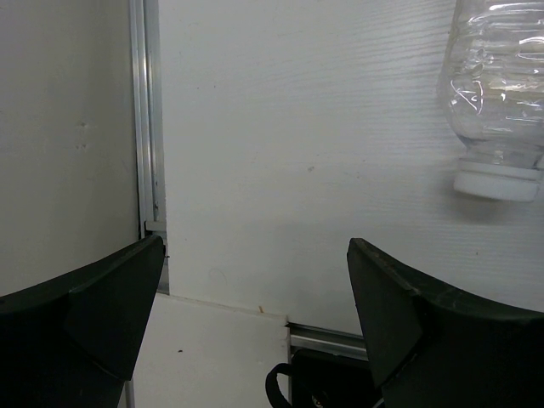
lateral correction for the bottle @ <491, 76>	right
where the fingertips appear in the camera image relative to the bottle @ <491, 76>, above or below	below
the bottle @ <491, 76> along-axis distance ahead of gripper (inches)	3.0
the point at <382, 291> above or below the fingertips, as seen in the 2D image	below
